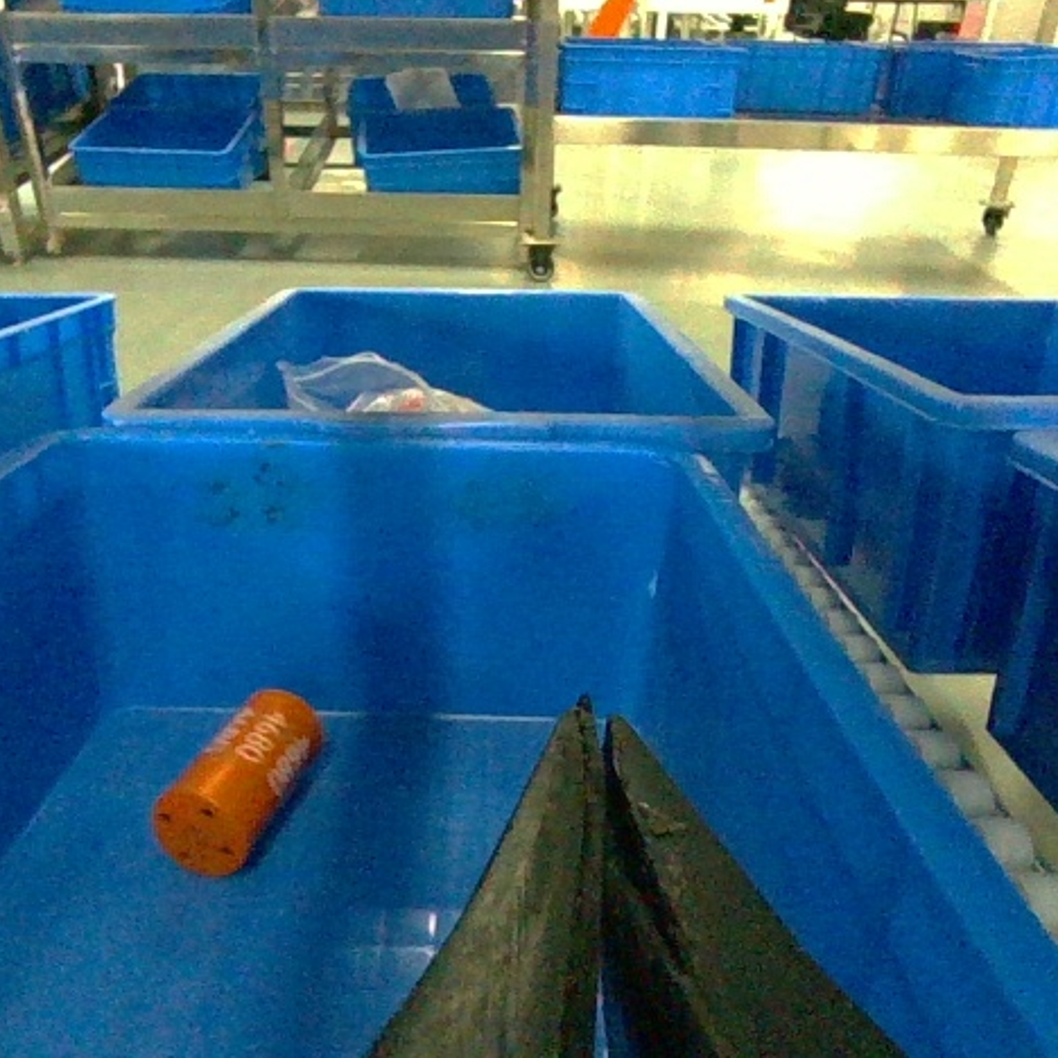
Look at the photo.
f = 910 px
Operator: What's the orange cap near 238,781's width? Answer in cm. Answer in JSON.
Robot: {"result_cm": 4.3}
Operator: How long is the orange cap near 238,781, measured along its longest visible side? Answer in cm. Answer in JSON.
Robot: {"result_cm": 9.3}
